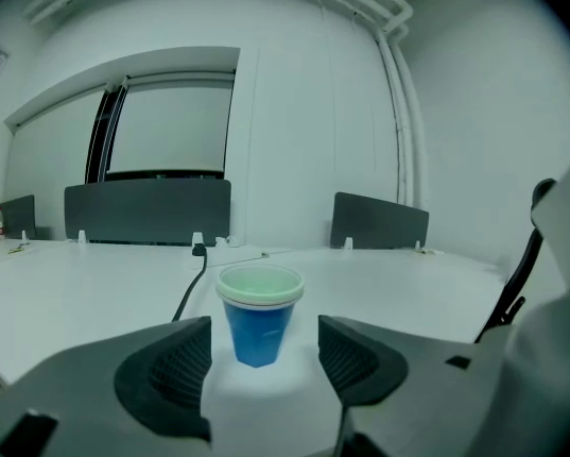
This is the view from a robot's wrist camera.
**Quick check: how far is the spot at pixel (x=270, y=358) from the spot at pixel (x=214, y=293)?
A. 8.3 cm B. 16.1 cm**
B

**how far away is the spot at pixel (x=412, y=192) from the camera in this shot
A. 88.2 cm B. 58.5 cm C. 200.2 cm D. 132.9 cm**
A

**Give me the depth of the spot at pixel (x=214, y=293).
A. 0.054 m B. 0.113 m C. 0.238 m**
C

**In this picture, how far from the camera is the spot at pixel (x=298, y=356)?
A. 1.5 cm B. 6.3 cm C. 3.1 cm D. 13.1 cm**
D

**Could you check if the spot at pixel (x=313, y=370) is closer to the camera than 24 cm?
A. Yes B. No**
A

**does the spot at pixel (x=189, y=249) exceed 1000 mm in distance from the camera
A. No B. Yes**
A

